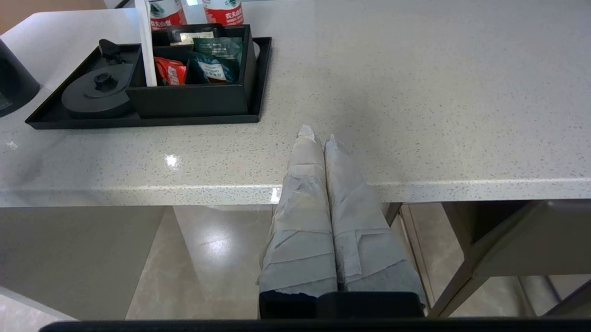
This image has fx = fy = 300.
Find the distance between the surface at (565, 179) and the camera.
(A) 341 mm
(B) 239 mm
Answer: (A)
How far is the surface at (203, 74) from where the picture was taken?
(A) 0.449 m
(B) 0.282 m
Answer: (A)
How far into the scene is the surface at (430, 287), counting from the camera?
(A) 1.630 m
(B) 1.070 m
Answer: (B)
